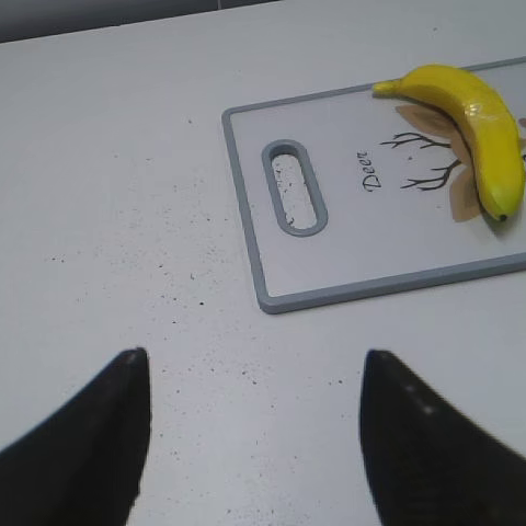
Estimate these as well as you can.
| the banana located at (455, 90) position wrt fingertips (centimeters; positive means left and down and forward) | -16.3, -3.8, 34.7 |
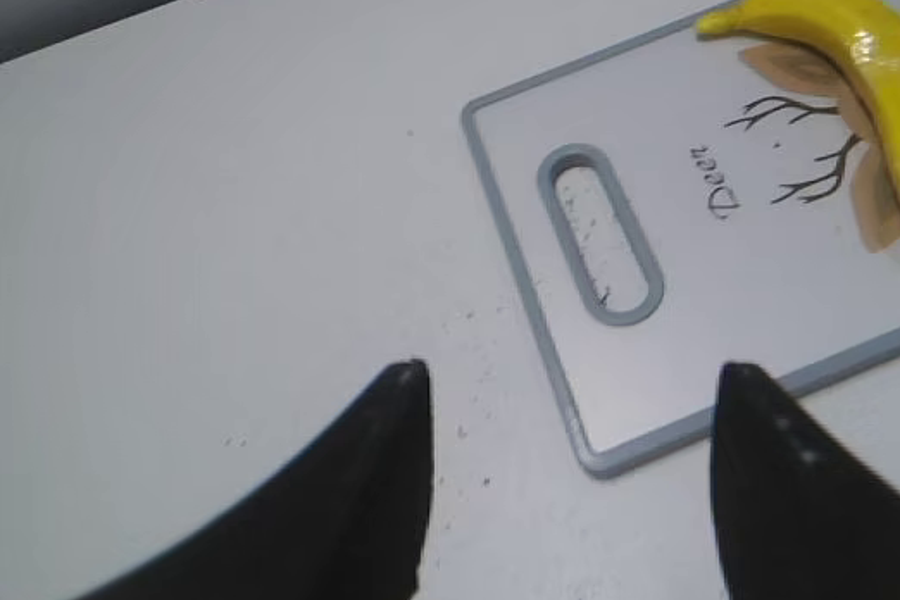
| the banana located at (818, 11) position wrt fingertips (centimeters; use signs: + is left and down and forward) | -12.4, -1.3, 32.3 |
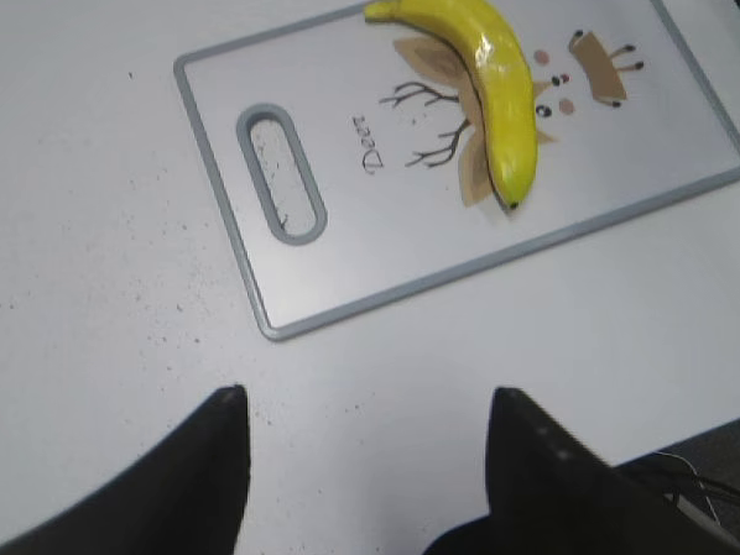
| the cutting board located at (339, 141) position wrt fingertips (centimeters; positive means left and down and forward) | 1.7, -1.1, 31.0 |
